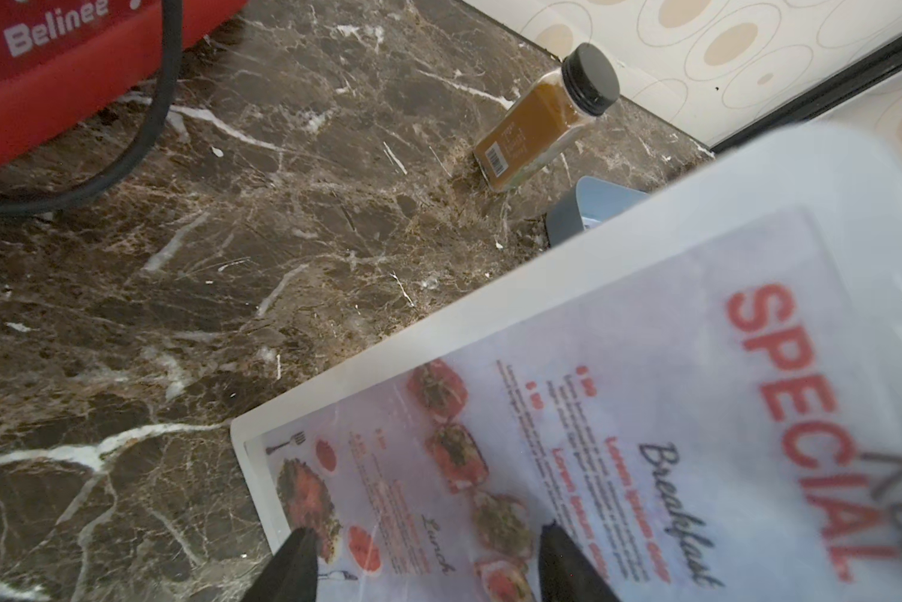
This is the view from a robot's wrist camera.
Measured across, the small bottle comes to 0.045 meters.
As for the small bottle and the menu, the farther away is the small bottle.
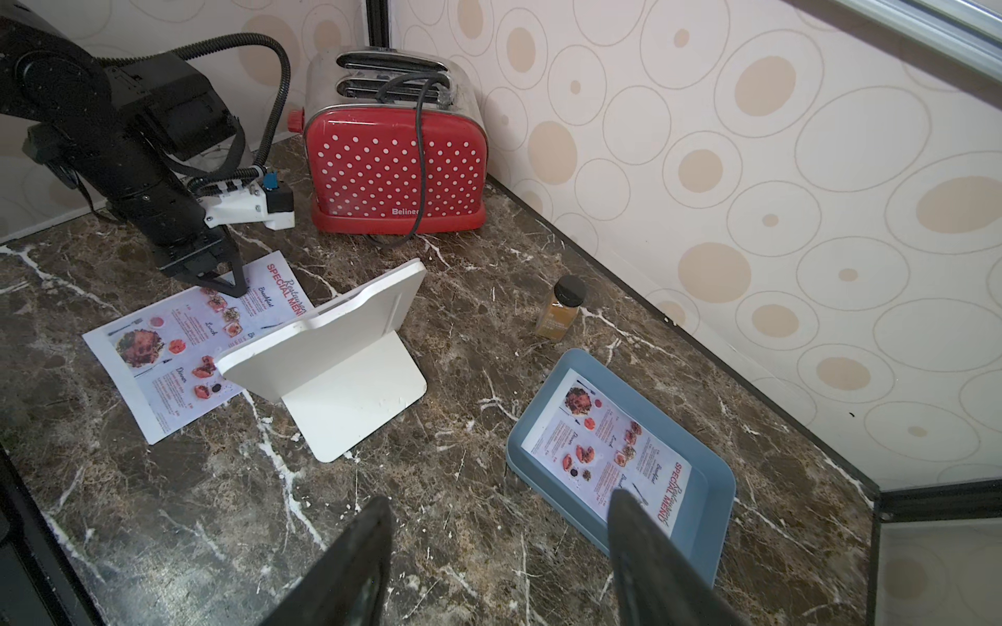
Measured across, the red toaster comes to 0.236 meters.
